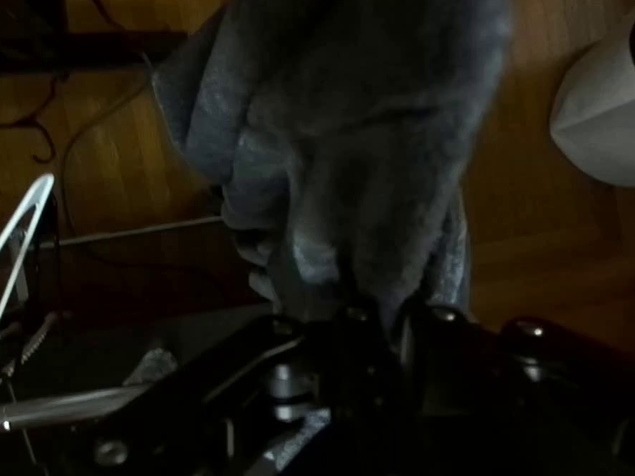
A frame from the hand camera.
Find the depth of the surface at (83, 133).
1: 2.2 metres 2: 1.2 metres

2

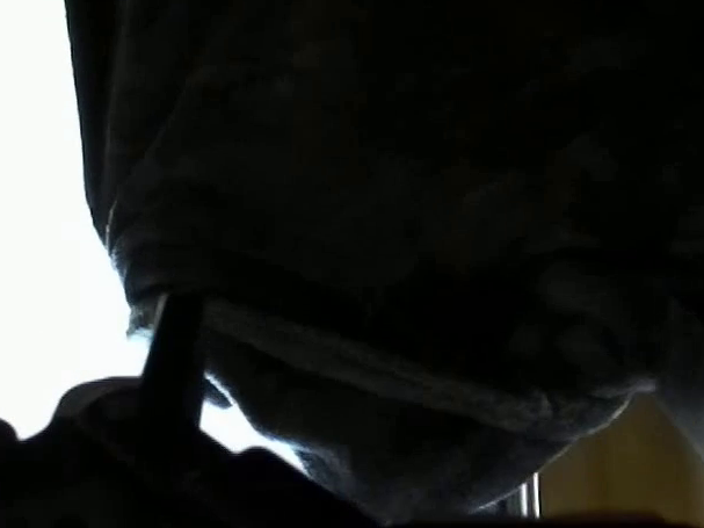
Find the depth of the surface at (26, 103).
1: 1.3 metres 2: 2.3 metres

1

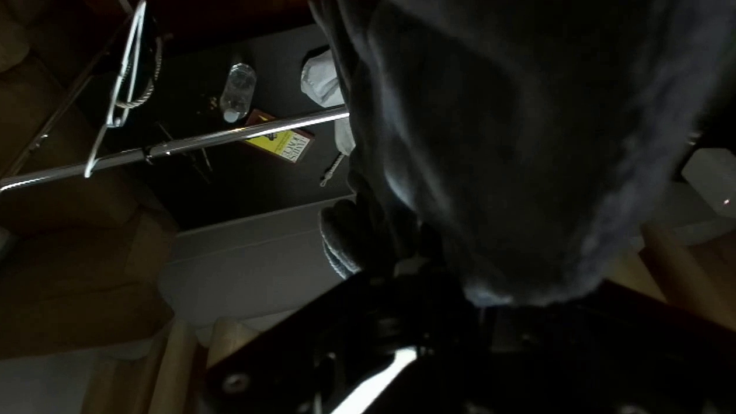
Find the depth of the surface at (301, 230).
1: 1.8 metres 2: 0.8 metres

1

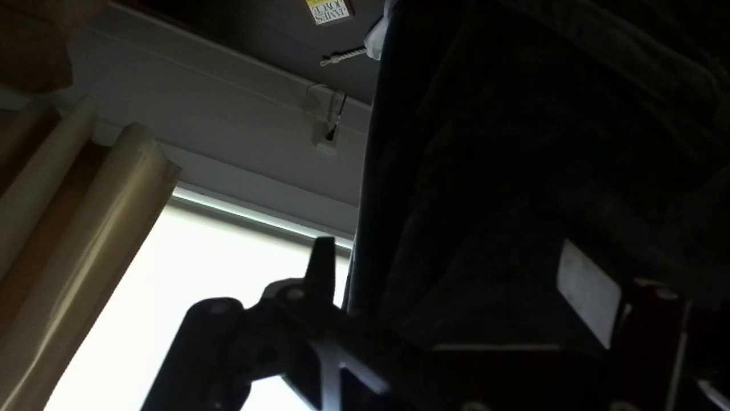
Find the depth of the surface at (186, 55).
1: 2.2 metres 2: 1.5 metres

2

